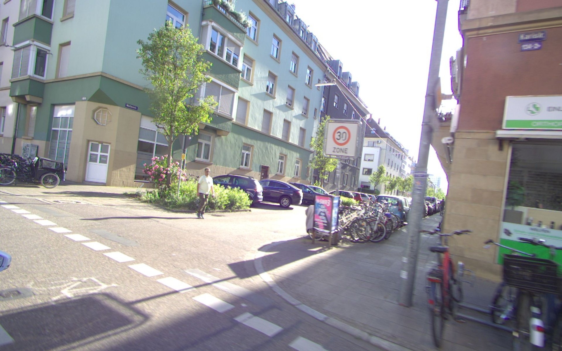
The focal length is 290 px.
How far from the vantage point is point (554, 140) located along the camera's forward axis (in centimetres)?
527

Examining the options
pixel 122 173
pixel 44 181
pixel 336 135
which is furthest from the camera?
pixel 122 173

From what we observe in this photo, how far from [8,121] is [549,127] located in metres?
28.3

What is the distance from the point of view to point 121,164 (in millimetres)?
15041

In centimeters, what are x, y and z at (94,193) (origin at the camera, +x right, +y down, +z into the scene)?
(-772, 40, 1190)

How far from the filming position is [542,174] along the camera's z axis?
8.46 meters

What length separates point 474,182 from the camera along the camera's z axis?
5856 millimetres

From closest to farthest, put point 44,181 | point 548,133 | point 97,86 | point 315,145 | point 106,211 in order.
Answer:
1. point 548,133
2. point 106,211
3. point 44,181
4. point 97,86
5. point 315,145

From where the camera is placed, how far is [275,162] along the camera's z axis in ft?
90.4

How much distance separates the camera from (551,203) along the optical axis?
8312 mm

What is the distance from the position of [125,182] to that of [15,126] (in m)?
10.9

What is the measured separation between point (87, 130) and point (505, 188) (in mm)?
16786

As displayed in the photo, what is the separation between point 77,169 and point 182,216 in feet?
28.8

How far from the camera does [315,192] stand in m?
23.3

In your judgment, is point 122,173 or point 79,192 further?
point 122,173

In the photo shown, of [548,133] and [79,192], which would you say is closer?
[548,133]

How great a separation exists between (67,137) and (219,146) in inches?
347

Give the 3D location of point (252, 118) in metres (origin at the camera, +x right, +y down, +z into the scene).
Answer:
(-2.46, -5.15, 23.84)

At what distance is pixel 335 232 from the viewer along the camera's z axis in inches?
294

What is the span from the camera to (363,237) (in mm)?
8399

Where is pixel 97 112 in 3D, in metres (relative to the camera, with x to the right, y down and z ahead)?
(-9.38, -3.45, 14.66)

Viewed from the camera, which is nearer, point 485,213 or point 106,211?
point 485,213

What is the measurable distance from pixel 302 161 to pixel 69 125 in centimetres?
2161
